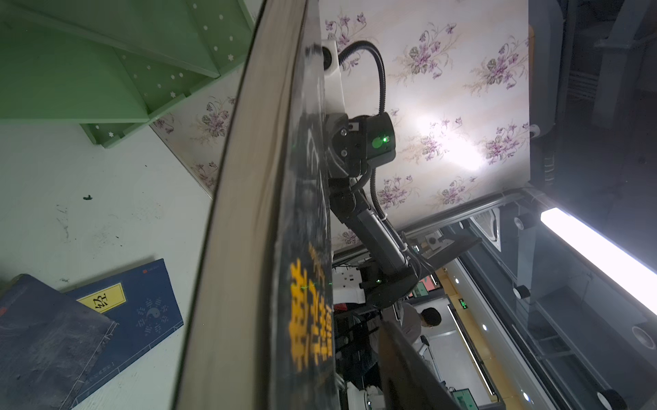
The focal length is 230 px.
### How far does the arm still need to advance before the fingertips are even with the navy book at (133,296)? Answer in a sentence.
The gripper's remaining advance to be level with the navy book at (133,296) is 0.212 meters.

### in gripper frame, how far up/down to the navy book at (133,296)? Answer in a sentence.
For the arm to point straight at the navy book at (133,296), its up/down shift in the gripper's frame is 0.216 meters down.

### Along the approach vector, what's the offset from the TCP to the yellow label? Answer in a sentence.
Measured along the approach axis, the fingertips are short of the yellow label by 0.190 meters.

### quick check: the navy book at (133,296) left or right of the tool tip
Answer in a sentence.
With the gripper as reference, the navy book at (133,296) sits to the left.

